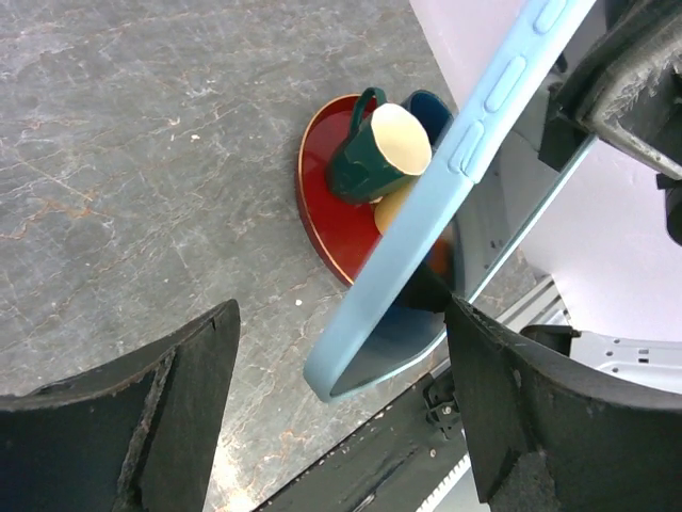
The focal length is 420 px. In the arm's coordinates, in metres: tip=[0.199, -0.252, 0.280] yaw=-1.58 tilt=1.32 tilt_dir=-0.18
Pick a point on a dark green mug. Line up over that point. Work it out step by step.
Dark green mug: at (368, 160)
Going straight down, the gripper lands at: (342, 309)
Error right in the image ≈ 0.145 m
Error up in the image ≈ 0.218 m
Image right, in the arm's axes = (cos(yaw), sin(yaw)) = (cos(-1.58), sin(-1.58)) = (-0.009, -1.000)
Image up, in the arm's axes = (-sin(yaw), cos(yaw)) = (1.000, -0.009)
Move = error right × image right + error up × image up = 0.145 × (-0.009, -1.000) + 0.218 × (1.000, -0.009) = (0.217, -0.147) m
Target = tip + move = (0.199, -0.252) + (0.217, -0.147) = (0.416, -0.399) m
Length of the move = √(0.217² + (-0.147)²) = 0.262 m
Already lined up (within 0.02 m)? 0.262 ≥ 0.02, so no
